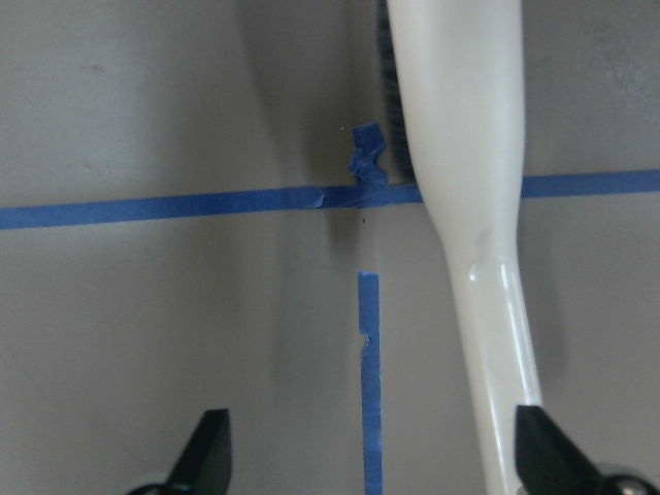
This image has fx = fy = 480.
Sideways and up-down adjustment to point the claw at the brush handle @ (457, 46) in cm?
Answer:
2.4 cm to the right, then 11.8 cm up
